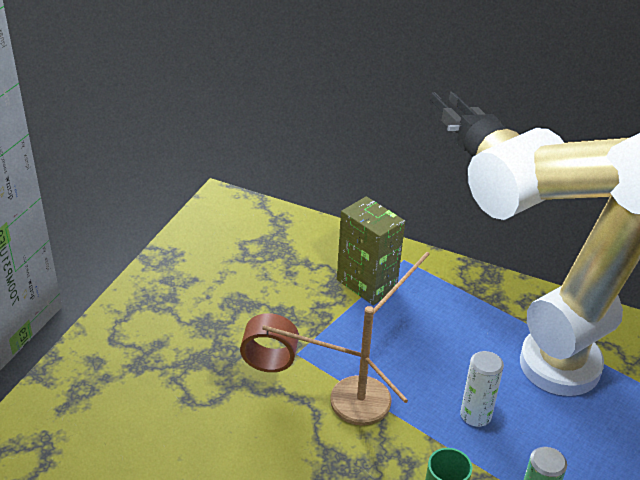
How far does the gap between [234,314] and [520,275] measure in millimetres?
572

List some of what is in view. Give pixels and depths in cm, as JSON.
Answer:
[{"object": "box", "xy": [369, 249], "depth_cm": 172.0}]

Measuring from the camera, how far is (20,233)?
2379 mm

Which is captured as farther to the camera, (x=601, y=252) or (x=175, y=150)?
(x=175, y=150)

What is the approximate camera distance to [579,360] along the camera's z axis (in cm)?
162.1

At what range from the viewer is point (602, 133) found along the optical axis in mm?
3457

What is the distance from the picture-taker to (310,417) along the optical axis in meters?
1.579

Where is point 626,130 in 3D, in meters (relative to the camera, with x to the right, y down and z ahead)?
(1.129, -0.403, 3.478)

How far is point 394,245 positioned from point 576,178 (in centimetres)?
44.7

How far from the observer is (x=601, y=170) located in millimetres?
1343

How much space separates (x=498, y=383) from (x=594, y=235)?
0.921 ft

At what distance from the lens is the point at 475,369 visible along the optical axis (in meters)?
1.498

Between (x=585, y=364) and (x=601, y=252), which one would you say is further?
(x=585, y=364)

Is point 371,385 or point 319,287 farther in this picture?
point 319,287

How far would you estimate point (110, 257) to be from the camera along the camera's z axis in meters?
2.837

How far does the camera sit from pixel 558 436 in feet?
5.138

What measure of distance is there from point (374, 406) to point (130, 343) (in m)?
0.455

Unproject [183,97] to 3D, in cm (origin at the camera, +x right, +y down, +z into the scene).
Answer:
(-51.3, -53.5, 354.7)
